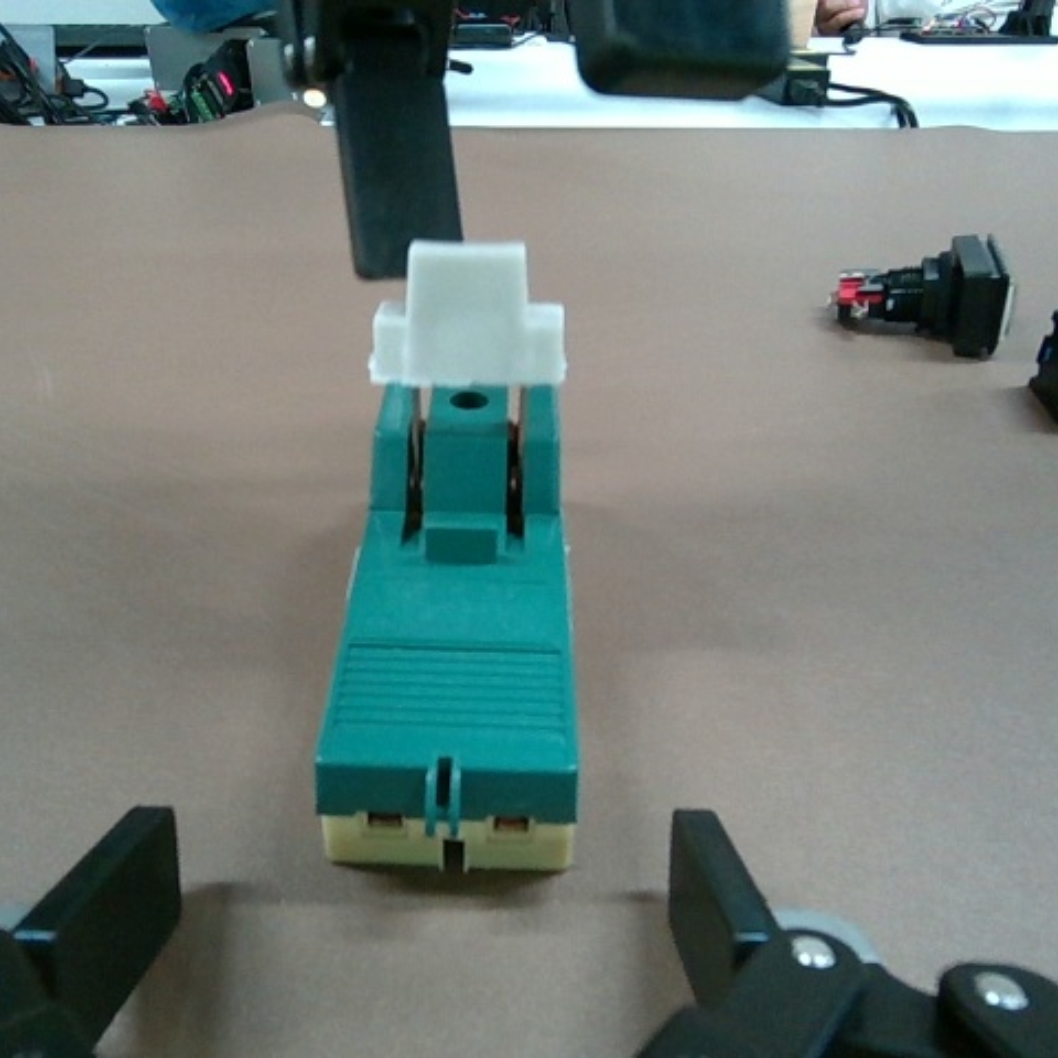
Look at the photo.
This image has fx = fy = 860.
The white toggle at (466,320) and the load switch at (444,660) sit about 7.1 cm from each other.
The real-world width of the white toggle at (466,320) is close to 4.0 cm.
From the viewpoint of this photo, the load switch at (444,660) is 15.4 cm away.
